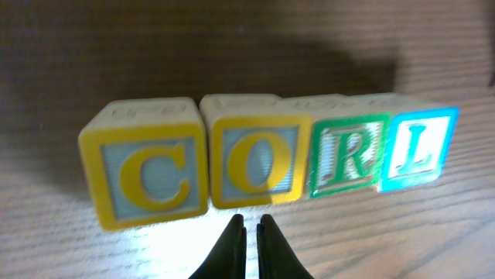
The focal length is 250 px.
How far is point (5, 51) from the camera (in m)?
0.071
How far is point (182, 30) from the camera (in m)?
0.082
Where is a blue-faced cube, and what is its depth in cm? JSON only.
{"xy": [423, 120], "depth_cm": 8.4}
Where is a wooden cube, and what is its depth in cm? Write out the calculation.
Pixel: (143, 142)
Edges: (85, 170), (205, 150)
Span in pixels = √((205 - 85)² + (170 - 150)²) = 122 px
Real span ≈ 2.9 cm
Distance from the camera = focal length × real span / span in pixels = 250 × 2.9 / 122 = 5.9 cm
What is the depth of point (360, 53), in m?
0.104
